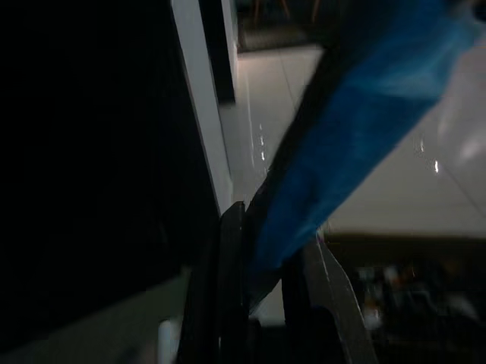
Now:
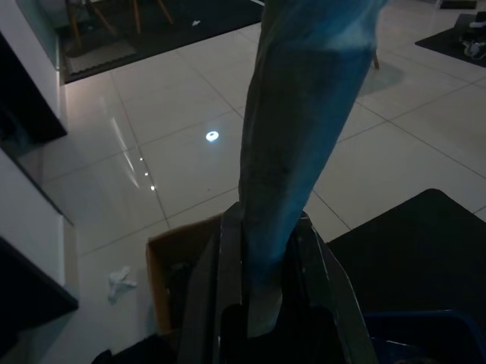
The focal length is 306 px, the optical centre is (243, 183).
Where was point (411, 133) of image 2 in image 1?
out of view
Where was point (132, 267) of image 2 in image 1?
hidden
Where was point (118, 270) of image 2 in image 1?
hidden
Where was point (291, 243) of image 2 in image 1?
on the gripper
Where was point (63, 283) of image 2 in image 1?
hidden
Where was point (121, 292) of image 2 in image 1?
hidden
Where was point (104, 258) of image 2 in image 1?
hidden
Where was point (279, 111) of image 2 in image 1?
moved
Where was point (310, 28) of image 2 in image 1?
on the gripper
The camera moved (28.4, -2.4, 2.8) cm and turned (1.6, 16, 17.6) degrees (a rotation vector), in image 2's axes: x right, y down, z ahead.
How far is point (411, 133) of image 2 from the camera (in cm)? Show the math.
Same point in image 1: out of view, so can't triangulate
Depth by eye ≈ 122.6 cm
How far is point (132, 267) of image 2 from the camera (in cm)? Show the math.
Same point in image 1: hidden, so can't triangulate
Depth by eye ≈ 95.3 cm
